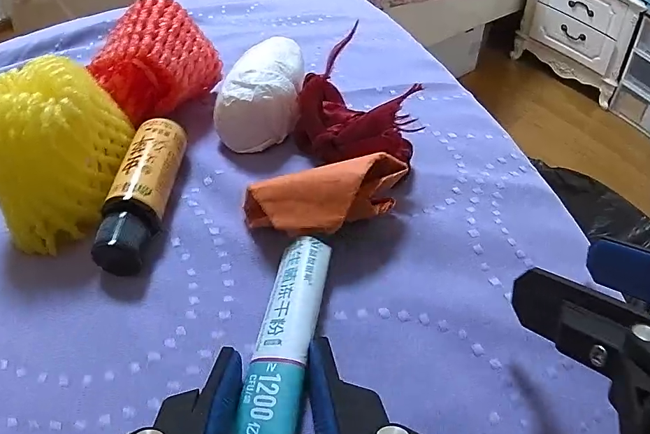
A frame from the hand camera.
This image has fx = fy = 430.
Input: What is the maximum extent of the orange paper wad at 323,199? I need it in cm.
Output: Approximately 5.8cm.
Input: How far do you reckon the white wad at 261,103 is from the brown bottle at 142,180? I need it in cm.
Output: Approximately 6.1cm.
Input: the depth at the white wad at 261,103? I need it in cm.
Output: Approximately 17.6cm.
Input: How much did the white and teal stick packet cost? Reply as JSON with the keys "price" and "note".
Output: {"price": null, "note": "The photo doesn't show what the packet cost."}
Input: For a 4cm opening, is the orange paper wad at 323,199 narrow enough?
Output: Yes.
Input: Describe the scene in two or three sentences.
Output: Several small items lie on a lavender cloth with a pattern of pale dots, including yellow and red foam netting, a small bottle, and white, dark red and orange crumpled pieces. At the bottom, gripper jaws are around a white and teal stick packet. Behind the cloth are a wooden floor and a white cabinet with drawers.
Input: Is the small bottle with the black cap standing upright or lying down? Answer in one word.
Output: Lying
